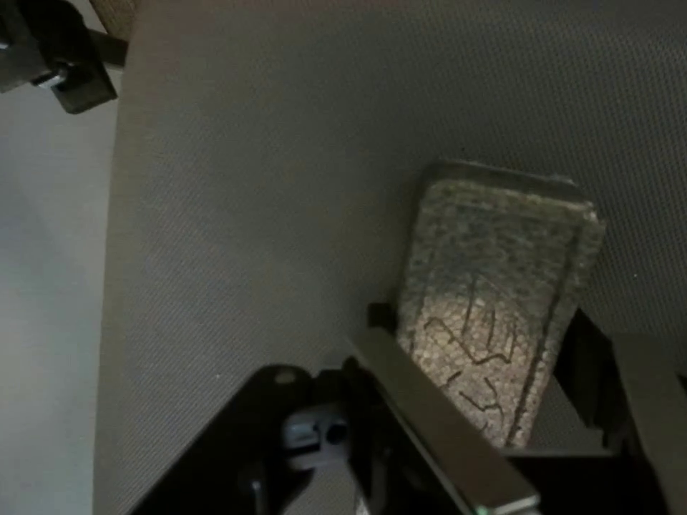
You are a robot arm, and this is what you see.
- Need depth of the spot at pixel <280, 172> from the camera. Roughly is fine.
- Somewhere near 0.19 m.
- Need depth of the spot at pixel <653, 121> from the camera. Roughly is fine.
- Somewhere near 0.16 m.
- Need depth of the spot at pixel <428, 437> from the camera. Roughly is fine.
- Somewhere near 0.09 m.
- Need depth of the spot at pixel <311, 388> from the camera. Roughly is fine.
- Somewhere near 0.12 m.
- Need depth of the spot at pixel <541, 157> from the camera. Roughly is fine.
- Somewhere near 0.17 m.
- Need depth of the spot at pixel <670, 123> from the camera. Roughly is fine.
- Somewhere near 0.16 m.
